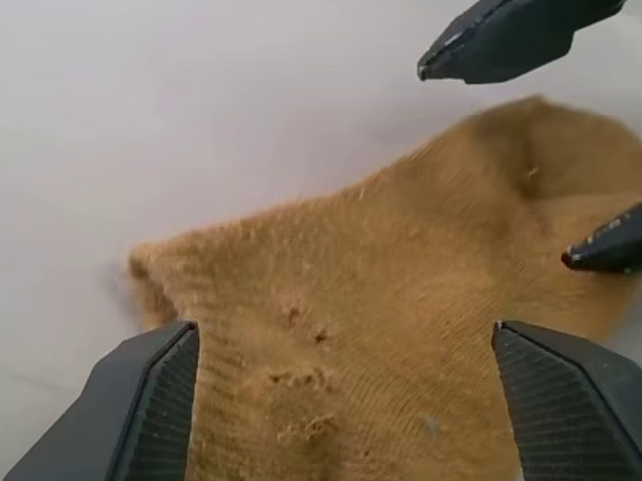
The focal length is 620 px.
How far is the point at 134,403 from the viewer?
7.1 cm

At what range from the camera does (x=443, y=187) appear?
0.189 meters

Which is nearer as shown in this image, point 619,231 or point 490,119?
point 619,231

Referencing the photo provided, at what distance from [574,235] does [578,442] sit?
0.422 feet

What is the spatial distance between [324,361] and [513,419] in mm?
46

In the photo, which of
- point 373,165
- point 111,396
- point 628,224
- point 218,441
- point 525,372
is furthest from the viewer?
point 373,165

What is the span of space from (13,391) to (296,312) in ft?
0.208

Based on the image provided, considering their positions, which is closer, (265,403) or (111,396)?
(111,396)

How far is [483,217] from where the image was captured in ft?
0.612

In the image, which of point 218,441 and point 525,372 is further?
point 218,441

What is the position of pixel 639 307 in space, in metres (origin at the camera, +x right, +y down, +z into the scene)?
(0.088, 0.019, 0.172)

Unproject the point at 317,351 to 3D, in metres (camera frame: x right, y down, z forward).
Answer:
(-0.001, 0.025, 0.138)

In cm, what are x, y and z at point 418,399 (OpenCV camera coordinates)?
(2.2, 3.6, 13.6)

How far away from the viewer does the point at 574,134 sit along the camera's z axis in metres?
0.212

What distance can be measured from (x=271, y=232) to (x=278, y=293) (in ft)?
0.061

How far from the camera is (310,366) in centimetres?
13.4

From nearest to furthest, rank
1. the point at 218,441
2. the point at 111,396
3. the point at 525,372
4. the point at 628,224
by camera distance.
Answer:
the point at 111,396
the point at 525,372
the point at 218,441
the point at 628,224

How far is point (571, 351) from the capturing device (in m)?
0.084

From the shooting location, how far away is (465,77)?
19.8 centimetres

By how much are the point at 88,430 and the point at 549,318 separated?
0.438 ft

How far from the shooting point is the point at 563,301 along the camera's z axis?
6.80 inches

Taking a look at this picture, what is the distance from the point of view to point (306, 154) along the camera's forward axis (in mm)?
184
